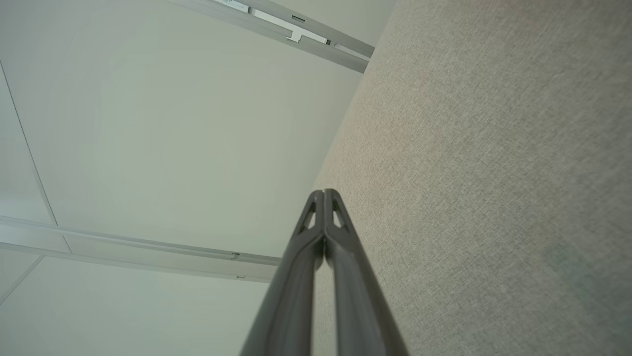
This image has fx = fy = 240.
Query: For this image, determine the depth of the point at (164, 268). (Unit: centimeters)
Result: about 104 cm
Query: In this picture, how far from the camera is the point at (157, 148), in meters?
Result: about 0.83 m
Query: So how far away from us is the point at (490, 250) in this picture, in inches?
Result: about 6 in
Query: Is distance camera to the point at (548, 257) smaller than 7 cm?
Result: no
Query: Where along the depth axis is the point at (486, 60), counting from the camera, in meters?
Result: about 0.17 m
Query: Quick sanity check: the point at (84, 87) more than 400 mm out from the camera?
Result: yes
